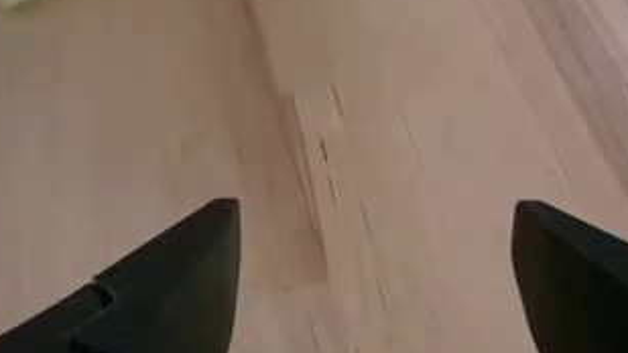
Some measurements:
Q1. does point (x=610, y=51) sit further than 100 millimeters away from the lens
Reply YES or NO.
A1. YES.

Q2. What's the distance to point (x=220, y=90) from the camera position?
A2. 240 millimeters.

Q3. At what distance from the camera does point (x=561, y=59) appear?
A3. 264 millimeters.

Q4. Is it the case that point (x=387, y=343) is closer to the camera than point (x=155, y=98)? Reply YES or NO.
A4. YES.

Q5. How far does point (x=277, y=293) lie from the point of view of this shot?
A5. 205 millimeters.

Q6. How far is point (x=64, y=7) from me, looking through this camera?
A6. 252 millimeters.

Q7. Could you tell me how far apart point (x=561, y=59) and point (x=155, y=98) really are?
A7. 162 millimeters.

